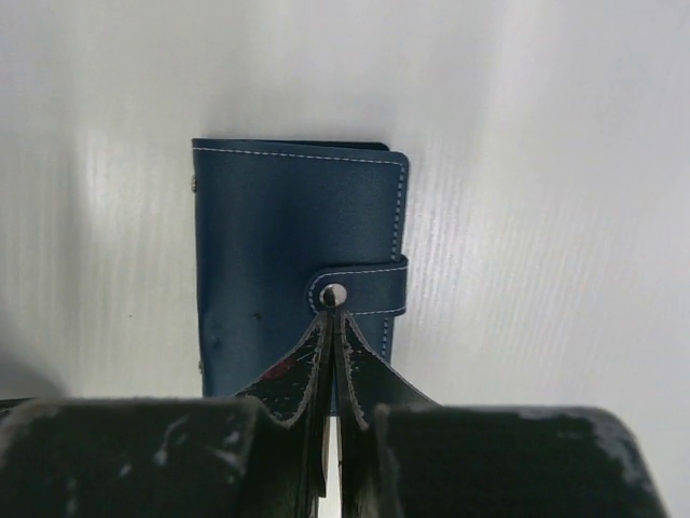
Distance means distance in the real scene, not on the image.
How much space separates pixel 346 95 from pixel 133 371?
14.4 cm

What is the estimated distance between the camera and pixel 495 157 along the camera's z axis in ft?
0.556

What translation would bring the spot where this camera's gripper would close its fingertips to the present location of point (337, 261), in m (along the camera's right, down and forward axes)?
(0.001, -0.020, 0.005)

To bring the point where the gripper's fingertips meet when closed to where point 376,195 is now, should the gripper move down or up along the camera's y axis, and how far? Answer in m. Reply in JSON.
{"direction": "up", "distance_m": 0.044}

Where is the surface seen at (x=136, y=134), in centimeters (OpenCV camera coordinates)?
(-7.8, -4.8, 15.7)

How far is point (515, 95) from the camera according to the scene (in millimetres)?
165

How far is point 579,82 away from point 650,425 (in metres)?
0.168

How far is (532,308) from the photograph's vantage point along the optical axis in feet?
0.612

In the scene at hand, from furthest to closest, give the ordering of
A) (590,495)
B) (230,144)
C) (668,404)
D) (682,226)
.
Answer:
1. (668,404)
2. (682,226)
3. (230,144)
4. (590,495)

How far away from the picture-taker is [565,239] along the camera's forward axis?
0.180 meters

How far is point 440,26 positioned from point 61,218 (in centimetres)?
16.2

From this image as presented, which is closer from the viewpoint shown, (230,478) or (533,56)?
(230,478)

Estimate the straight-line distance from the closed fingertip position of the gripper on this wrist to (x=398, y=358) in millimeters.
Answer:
52

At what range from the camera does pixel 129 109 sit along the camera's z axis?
0.155m

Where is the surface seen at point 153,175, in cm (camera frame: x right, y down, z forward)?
(-7.3, -3.3, 16.1)

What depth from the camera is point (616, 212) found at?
179 mm

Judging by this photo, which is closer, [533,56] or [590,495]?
[590,495]

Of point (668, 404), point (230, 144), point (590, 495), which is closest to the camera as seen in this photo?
point (590, 495)

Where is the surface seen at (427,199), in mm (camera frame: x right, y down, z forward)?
(34, -26, 172)

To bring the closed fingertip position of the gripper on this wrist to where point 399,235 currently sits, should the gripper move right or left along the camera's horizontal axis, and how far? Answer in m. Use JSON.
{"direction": "right", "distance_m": 0.024}

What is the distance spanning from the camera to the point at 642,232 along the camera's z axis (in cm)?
18.2

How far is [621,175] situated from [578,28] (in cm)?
6.1

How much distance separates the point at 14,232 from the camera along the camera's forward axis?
162 mm

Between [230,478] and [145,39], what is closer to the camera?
[230,478]

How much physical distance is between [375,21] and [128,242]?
127 mm

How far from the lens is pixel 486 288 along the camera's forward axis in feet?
0.599

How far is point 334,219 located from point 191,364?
9.0 centimetres
